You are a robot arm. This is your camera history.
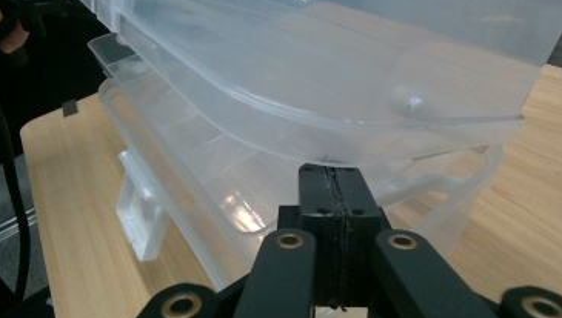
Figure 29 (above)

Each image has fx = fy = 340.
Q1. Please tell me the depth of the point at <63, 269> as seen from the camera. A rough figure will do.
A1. 12 inches

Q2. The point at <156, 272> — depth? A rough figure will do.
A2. 11 inches

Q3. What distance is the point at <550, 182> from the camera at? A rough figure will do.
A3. 11 inches

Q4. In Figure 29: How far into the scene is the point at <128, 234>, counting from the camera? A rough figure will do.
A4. 10 inches

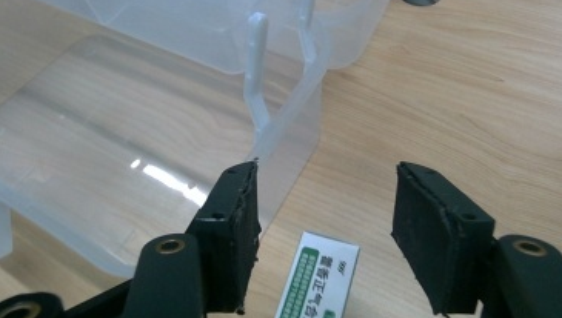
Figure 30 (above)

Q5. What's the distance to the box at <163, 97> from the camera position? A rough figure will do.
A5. 13 inches

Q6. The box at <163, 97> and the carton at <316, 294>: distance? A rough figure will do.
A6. 10 inches

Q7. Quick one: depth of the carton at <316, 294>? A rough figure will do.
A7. 6 inches

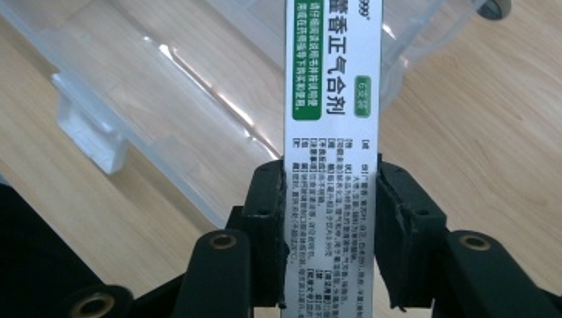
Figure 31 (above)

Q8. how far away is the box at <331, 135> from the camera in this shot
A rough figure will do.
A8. 4 inches

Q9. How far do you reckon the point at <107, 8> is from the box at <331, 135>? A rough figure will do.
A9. 15 inches

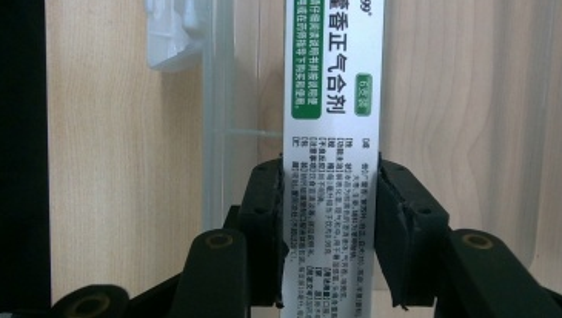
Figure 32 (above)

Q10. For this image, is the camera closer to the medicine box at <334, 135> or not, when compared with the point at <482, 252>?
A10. No

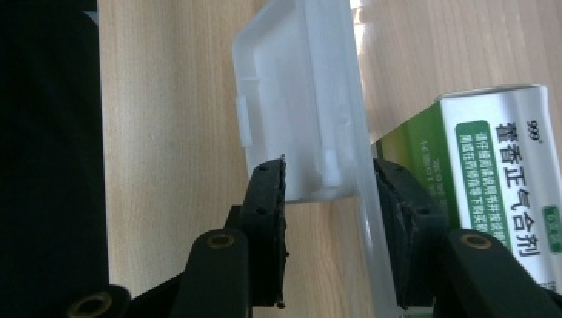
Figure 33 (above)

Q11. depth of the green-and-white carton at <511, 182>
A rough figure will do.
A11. 3 inches

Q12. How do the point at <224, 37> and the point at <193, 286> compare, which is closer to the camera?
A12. The point at <193, 286>

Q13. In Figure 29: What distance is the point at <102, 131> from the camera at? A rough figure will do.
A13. 18 inches

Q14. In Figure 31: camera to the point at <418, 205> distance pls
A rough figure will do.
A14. 3 inches

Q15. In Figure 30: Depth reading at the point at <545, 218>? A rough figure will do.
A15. 9 inches

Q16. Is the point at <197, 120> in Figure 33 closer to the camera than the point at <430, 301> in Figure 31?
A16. No

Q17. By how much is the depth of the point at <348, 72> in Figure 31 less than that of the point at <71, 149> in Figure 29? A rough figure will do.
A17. 14 inches

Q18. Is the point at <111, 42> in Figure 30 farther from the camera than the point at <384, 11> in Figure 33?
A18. Yes

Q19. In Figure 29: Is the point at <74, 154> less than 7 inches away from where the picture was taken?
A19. No

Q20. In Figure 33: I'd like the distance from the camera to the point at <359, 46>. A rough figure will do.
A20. 7 inches

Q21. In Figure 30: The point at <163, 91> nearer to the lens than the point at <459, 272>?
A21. No

